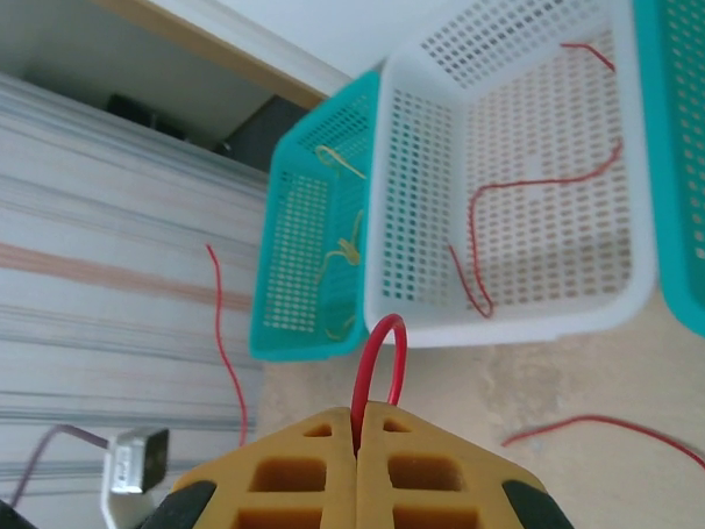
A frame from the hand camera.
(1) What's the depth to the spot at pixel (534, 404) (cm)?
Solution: 40.7 cm
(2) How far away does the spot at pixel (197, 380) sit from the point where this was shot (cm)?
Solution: 82.6 cm
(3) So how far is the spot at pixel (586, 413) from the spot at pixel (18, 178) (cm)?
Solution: 82.3 cm
